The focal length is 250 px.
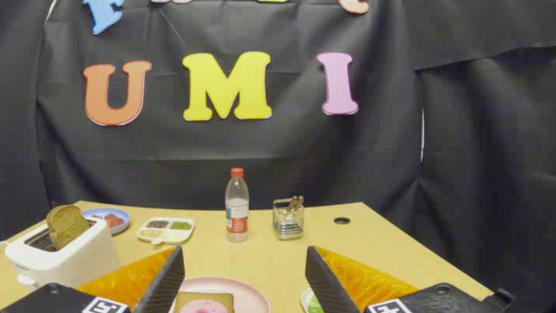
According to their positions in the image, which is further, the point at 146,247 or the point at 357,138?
the point at 357,138

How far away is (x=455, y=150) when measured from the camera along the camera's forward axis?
2.728 ft

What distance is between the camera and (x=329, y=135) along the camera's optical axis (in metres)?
1.04

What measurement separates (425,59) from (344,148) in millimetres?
634

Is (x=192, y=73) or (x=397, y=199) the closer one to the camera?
(x=192, y=73)

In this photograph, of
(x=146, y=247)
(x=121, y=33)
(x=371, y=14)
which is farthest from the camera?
(x=371, y=14)

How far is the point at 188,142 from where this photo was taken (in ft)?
3.08

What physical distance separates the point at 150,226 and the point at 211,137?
0.46 metres

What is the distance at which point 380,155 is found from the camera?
3.484ft

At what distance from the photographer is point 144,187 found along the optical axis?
0.91 metres

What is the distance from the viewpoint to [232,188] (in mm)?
620

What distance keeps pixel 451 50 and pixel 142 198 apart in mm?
1485

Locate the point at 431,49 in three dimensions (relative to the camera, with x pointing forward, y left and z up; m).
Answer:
(0.890, -0.723, 0.536)

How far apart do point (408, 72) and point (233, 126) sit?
2.828 ft

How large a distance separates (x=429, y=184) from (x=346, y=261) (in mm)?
1077

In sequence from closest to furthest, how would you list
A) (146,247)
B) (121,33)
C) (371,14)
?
(146,247), (121,33), (371,14)

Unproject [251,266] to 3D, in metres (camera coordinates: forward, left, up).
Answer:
(0.525, 0.054, -0.292)

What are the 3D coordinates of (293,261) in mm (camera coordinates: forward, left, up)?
(554, -41, -288)

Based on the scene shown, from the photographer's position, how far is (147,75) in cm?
87.6

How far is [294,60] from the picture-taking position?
3.208 feet

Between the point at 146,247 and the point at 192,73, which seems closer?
the point at 146,247

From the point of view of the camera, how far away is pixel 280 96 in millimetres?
989

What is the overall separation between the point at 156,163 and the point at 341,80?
86.2 cm
